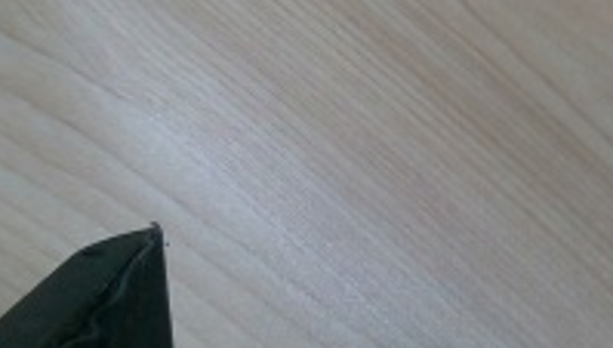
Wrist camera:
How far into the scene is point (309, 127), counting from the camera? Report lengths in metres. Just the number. 0.180
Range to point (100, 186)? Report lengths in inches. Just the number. 6.8
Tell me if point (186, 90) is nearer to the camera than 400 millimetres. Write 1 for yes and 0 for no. 1
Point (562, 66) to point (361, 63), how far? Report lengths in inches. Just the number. 2.3
